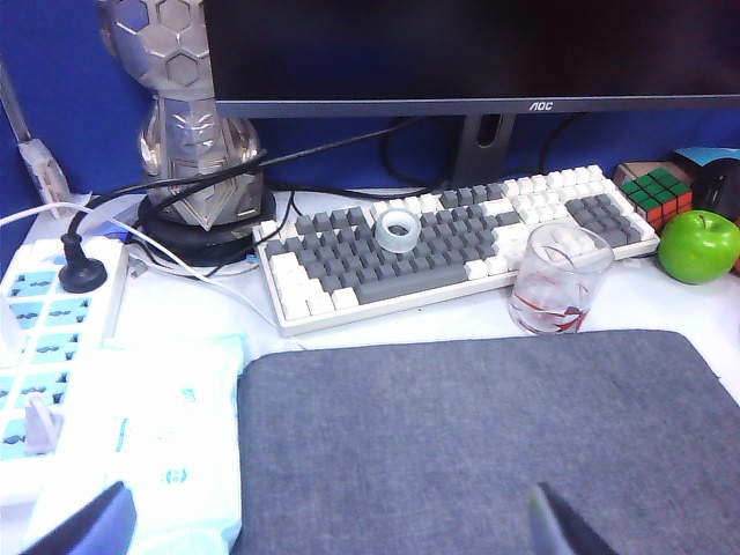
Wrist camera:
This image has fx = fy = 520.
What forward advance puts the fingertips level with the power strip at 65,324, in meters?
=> 0.302 meters
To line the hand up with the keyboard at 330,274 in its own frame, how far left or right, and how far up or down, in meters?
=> 0.044 meters left, 0.167 meters down
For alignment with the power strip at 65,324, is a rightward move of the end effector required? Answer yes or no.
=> No
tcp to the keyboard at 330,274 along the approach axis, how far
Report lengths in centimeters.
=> 38.8 centimeters
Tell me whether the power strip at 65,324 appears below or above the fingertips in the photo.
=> Above
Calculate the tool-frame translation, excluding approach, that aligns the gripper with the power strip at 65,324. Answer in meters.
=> 0.258 meters left, 0.169 meters down
